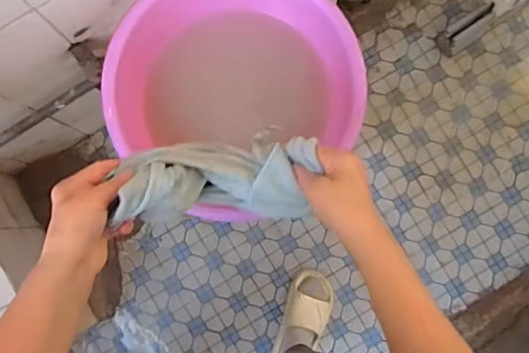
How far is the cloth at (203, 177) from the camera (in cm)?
50.6
